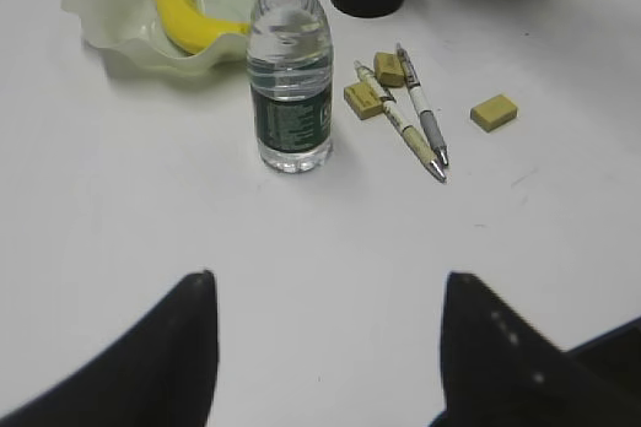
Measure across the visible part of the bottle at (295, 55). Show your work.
Physical size ≈ 5.5 cm
Opposite edges: (247, 55), (332, 55)
Size in the image = 332 - 247 = 85 px
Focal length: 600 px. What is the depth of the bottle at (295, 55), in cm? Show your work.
Depth = focal length * physical size / size in the image = 600 * 5.5 / 85 = 38.8 cm
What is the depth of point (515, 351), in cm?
8.7
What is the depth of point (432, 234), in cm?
41.7
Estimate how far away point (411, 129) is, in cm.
47.6
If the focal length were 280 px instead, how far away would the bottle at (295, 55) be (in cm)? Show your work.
Depth = focal length * physical size / size in the image = 280 * 5.5 / 85 = 18.1 cm
